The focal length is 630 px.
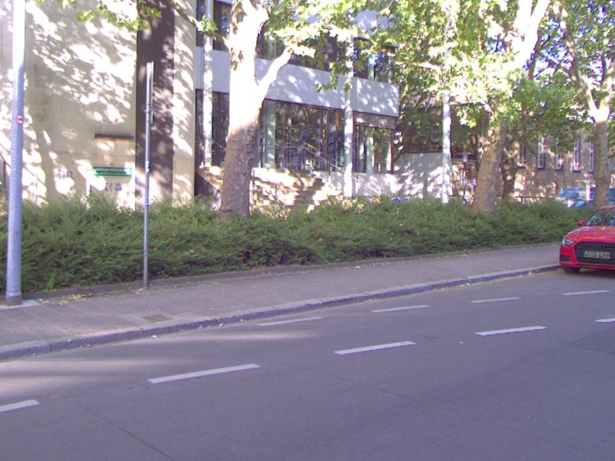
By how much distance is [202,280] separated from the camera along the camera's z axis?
32.2 feet

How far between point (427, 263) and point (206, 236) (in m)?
4.95

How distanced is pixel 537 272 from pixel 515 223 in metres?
4.22

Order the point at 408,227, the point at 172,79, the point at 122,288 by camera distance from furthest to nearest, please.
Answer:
1. the point at 172,79
2. the point at 408,227
3. the point at 122,288

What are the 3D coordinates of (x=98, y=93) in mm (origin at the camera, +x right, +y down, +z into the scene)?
(-5859, -3718, 17009)

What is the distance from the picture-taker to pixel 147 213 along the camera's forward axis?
1118 cm

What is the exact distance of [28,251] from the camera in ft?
28.1

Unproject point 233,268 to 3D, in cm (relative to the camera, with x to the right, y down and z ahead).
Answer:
(-126, 62, 1057)

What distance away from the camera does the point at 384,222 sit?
48.2ft

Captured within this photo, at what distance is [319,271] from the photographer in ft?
37.7

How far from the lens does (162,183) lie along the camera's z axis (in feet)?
61.6

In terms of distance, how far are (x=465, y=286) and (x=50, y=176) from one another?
10941mm

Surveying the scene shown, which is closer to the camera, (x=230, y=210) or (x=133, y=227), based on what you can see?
(x=133, y=227)

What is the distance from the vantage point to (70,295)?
826 cm

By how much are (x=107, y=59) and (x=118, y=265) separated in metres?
10.1

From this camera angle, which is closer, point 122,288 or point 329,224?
point 122,288

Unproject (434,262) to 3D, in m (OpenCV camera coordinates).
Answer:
(2.59, 0.63, 13.57)

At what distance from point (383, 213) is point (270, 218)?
15.3 ft

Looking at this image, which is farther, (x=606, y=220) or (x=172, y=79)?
(x=172, y=79)

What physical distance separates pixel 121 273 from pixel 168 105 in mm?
10676

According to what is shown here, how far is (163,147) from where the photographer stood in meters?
18.7

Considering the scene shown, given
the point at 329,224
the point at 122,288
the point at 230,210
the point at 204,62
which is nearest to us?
the point at 122,288

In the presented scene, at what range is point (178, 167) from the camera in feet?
62.8
